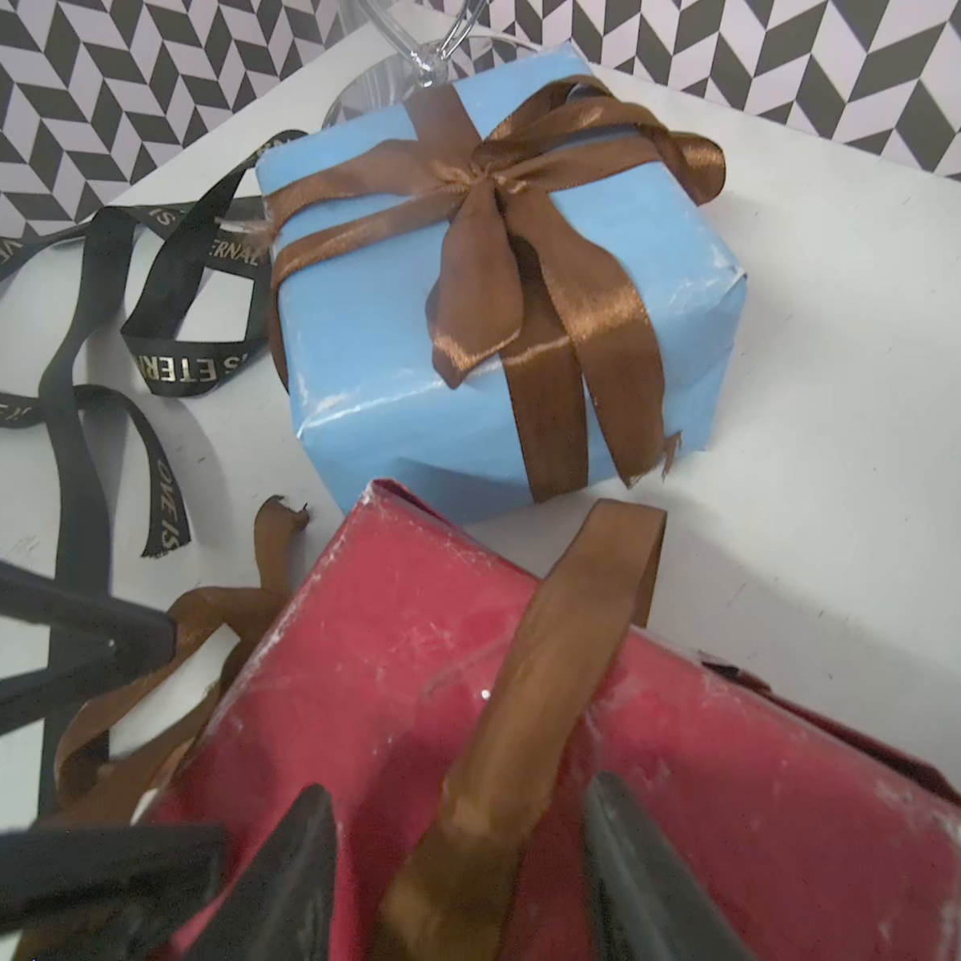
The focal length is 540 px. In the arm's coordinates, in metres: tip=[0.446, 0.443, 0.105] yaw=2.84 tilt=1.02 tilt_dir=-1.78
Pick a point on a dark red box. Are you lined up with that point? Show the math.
Dark red box: at (826, 835)
Where the gripper would land if lowered straight down: (444, 809)
Offset right in the picture: about 0.061 m
Offset up in the picture: about -0.003 m
Picture right, in the arm's axes = (cos(yaw), sin(yaw)) = (cos(2.84), sin(2.84)) = (-0.955, 0.297)
Picture up, in the arm's axes = (-sin(yaw), cos(yaw)) = (-0.297, -0.955)
Move = offset right * picture right + offset up * picture up = 0.061 * (-0.955, 0.297) + (-0.003) * (-0.297, -0.955) = (-0.057, 0.021) m
New position = tip + move = (0.446, 0.443) + (-0.057, 0.021) = (0.389, 0.464) m
Distance to move = sqrt((-0.057)^2 + 0.021^2) = 0.061 m
Lined up (within 0.02 m)? 0.061 >= 0.02, so no
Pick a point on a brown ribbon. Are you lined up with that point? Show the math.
Brown ribbon: at (532, 298)
Where the gripper would land if lowered straight down: (444, 809)
Offset right in the picture: about 0.029 m
Offset up in the picture: about 0.126 m
Picture right, in the arm's axes = (cos(yaw), sin(yaw)) = (cos(2.84), sin(2.84)) = (-0.955, 0.297)
Picture up, in the arm's axes = (-sin(yaw), cos(yaw)) = (-0.297, -0.955)
Move = offset right * picture right + offset up * picture up = 0.029 * (-0.955, 0.297) + 0.126 * (-0.297, -0.955) = (-0.065, -0.112) m
New position = tip + move = (0.446, 0.443) + (-0.065, -0.112) = (0.381, 0.331) m
Distance to move = sqrt((-0.065)^2 + (-0.112)^2) = 0.129 m
Lined up (within 0.02 m)? 0.129 >= 0.02, so no
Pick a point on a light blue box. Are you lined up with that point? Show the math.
Light blue box: at (383, 422)
Where the gripper would land if lowered straight down: (444, 809)
Offset right in the picture: about -0.018 m
Offset up in the picture: about 0.096 m
Picture right, in the arm's axes = (cos(yaw), sin(yaw)) = (cos(2.84), sin(2.84)) = (-0.955, 0.297)
Picture up, in the arm's axes = (-sin(yaw), cos(yaw)) = (-0.297, -0.955)
Move = offset right * picture right + offset up * picture up = -0.018 * (-0.955, 0.297) + 0.096 * (-0.297, -0.955) = (-0.011, -0.097) m
New position = tip + move = (0.446, 0.443) + (-0.011, -0.097) = (0.435, 0.346) m
Distance to move = sqrt((-0.011)^2 + (-0.097)^2) = 0.098 m
Lined up (within 0.02 m)? 0.098 >= 0.02, so no
